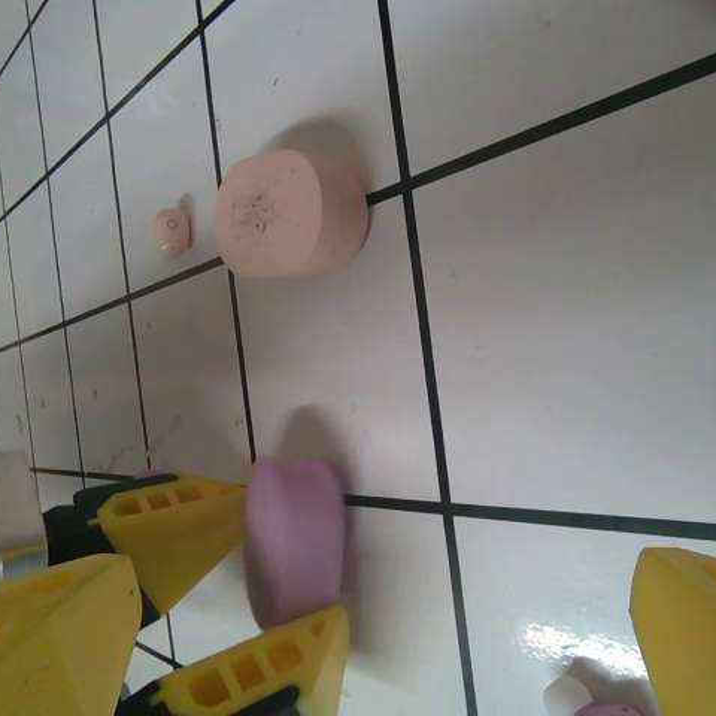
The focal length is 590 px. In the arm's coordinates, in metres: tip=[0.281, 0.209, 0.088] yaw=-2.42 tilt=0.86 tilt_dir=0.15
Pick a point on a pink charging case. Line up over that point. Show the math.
Pink charging case: pixel (293, 548)
Spot straight below the gripper: (595, 488)
Gap right in the picture ~ -0.092 m
Gap up in the picture ~ -0.030 m
Picture right, in the arm's axes = (cos(yaw), sin(yaw)) = (cos(-2.42), sin(-2.42)) = (-0.751, -0.661)
Picture up, in the arm's axes = (-sin(yaw), cos(yaw)) = (0.661, -0.751)
Move = gap right * picture right + gap up * picture up = -0.092 * (-0.751, -0.661) + (-0.030) * (0.661, -0.751) = (0.049, 0.083) m
Goal = tip + move = (0.281, 0.209) + (0.049, 0.083) = (0.330, 0.292) m
Distance to move = sqrt(0.049**2 + 0.083**2) = 0.096 m
Already lined up (within 0.02 m)? 0.096 >= 0.02, so no
